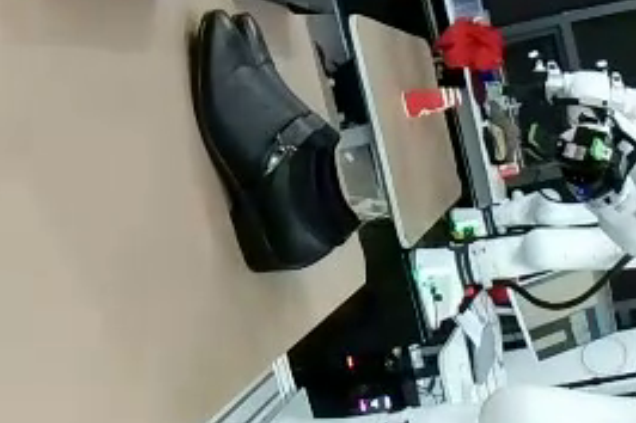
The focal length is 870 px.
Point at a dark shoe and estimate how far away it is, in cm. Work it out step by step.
Position in the image: (254, 123)
Endpoints: (227, 15), (312, 261)
Size in pixels = sqrt((312 - 227)**2 + (261 - 15)**2) = 260 px
True size ~ 26.3 cm
Distance = focal length * true size / size in pixels = 870 * 26.3 / 260 = 88.0 cm
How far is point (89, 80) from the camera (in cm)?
61.6
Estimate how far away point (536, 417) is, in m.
1.04
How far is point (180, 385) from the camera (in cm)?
68.0
